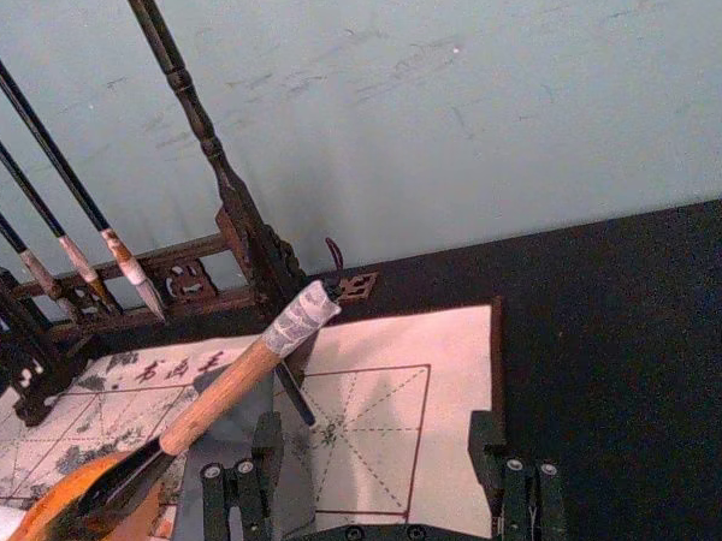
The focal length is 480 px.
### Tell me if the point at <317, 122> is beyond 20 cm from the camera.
Yes.

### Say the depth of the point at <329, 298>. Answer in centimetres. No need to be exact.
17 cm from the camera.

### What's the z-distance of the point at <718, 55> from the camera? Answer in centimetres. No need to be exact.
I'd estimate 30 cm.

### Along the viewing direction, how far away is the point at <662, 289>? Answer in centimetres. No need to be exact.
The camera is 29 cm from the point at <662, 289>.

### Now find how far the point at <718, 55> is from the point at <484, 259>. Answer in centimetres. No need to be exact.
It's about 20 cm.

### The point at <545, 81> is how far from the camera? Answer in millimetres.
330 mm or so.

